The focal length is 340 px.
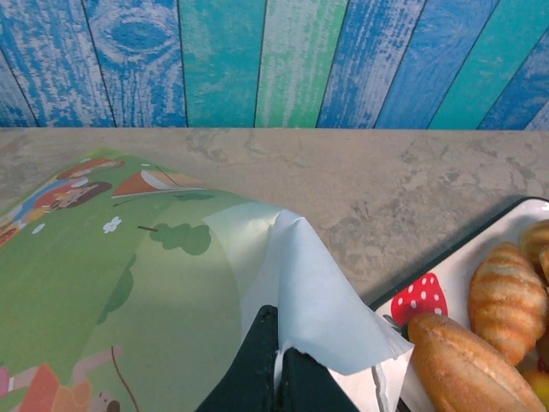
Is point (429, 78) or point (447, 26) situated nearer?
point (447, 26)

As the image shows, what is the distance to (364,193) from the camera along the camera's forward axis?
0.421 meters

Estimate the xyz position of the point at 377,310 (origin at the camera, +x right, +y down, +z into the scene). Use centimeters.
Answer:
(9.4, 9.7, 31.1)

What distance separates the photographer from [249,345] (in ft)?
0.238

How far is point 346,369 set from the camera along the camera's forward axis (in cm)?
7.0

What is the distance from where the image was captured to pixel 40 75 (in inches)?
15.34

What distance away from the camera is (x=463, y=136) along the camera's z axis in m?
0.527

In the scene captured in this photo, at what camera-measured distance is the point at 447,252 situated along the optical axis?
362 mm

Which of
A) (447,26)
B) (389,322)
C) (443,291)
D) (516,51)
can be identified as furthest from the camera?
(516,51)

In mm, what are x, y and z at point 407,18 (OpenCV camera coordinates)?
(160, -229, 404)

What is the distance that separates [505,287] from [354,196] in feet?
0.593

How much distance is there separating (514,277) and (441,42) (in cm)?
30.7

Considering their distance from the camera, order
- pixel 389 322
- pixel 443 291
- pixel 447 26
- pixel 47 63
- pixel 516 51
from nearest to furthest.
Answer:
pixel 389 322 → pixel 443 291 → pixel 47 63 → pixel 447 26 → pixel 516 51

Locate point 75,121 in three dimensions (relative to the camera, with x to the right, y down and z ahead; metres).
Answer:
(-0.267, -0.113, 0.440)

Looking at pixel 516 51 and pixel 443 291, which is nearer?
pixel 443 291

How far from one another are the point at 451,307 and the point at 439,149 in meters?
0.256

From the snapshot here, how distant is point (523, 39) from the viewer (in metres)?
0.450

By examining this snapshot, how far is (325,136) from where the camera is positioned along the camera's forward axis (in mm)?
481

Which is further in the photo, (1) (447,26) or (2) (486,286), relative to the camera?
(1) (447,26)

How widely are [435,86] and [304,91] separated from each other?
19.5 centimetres

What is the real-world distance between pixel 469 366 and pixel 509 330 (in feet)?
0.231

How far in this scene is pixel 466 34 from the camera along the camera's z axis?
431 mm

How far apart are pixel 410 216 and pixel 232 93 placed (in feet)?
0.916
